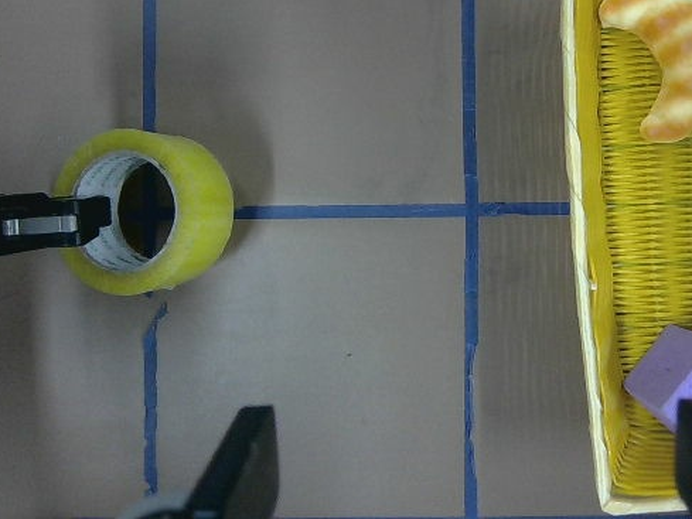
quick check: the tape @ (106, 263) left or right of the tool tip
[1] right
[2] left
[2] left

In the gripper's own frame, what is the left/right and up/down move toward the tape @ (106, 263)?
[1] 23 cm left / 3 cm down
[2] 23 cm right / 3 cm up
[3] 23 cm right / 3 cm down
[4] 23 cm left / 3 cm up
[1] 23 cm left / 3 cm down

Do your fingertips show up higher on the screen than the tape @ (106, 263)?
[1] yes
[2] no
[2] no

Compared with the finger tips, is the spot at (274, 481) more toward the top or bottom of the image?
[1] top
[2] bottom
[2] bottom

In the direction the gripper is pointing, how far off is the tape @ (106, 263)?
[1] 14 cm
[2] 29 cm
[2] 29 cm

